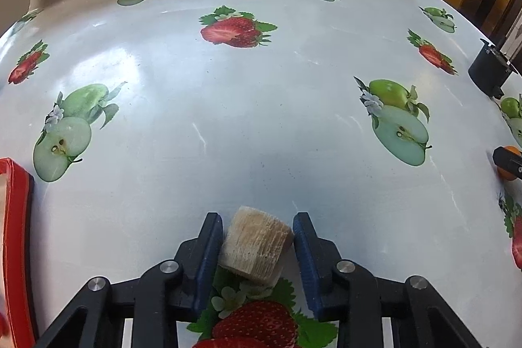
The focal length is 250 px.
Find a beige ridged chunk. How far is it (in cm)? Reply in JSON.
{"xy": [255, 246], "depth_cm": 10.1}
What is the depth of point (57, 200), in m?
0.12
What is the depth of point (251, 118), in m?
0.17
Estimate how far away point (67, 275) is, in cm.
10.2
